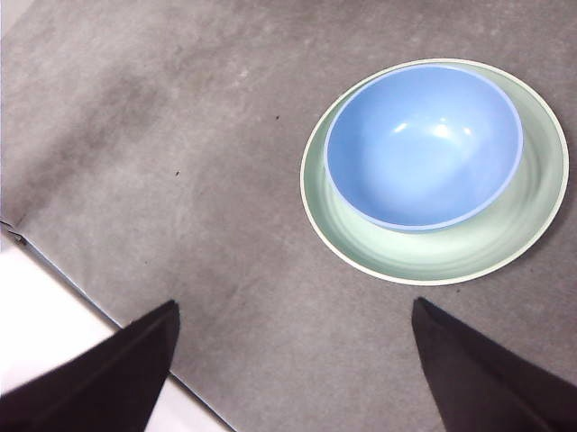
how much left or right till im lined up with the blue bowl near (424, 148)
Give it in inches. 4.4 inches right.
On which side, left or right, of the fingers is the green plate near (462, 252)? Right.
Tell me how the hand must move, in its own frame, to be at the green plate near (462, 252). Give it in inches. 4.9 inches right, 2.6 inches down, 6.8 inches forward.
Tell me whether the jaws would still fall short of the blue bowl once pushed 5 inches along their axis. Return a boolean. True
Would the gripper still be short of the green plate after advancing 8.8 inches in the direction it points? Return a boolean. False
